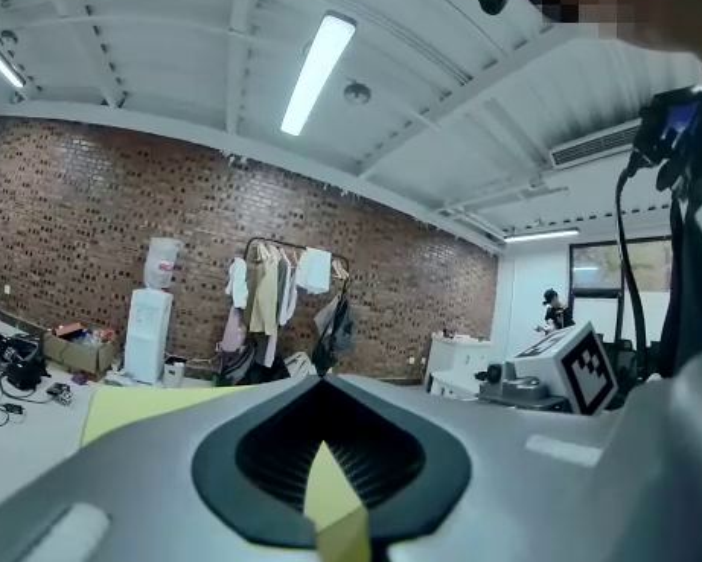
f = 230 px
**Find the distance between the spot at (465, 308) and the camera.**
393.8 centimeters

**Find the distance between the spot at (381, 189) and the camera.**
302.2 centimeters

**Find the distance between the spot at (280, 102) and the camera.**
186.3 centimeters

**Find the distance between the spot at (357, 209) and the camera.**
286.4 centimeters

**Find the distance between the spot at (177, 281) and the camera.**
188.5 centimeters

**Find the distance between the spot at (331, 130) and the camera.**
226.5 centimeters

